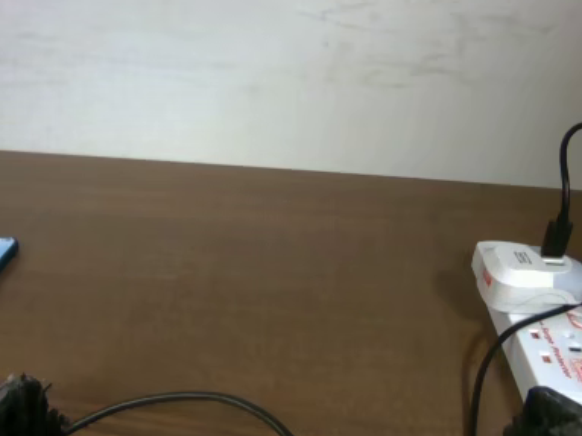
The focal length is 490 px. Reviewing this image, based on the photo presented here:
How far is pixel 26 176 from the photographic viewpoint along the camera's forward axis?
1.881 feet

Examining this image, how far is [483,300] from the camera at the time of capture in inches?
15.98

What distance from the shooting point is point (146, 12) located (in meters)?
0.552

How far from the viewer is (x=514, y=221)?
1.753 ft

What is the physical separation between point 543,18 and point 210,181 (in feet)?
1.337

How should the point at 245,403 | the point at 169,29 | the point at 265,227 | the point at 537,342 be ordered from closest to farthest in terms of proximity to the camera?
the point at 245,403 → the point at 537,342 → the point at 265,227 → the point at 169,29

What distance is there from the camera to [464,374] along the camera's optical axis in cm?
33.2

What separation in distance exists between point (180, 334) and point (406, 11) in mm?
410

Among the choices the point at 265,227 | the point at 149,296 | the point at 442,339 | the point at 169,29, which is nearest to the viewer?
the point at 442,339

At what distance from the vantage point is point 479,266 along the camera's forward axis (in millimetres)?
376

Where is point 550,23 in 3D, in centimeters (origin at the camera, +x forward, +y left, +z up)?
(53.1, -27.9, 20.9)

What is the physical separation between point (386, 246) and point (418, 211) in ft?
0.290

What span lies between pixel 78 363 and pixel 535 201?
0.513m

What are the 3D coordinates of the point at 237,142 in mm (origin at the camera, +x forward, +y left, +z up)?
(618, 67, 95)

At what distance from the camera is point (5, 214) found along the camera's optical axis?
49.4 cm

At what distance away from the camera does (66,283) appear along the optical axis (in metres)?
0.399

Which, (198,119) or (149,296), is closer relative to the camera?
(149,296)

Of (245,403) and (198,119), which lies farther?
(198,119)

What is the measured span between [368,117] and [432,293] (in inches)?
10.16

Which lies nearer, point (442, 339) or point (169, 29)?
point (442, 339)

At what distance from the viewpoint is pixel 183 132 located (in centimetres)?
61.7

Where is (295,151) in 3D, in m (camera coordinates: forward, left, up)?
(0.618, -0.005, 0.083)

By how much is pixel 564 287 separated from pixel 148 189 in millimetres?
423
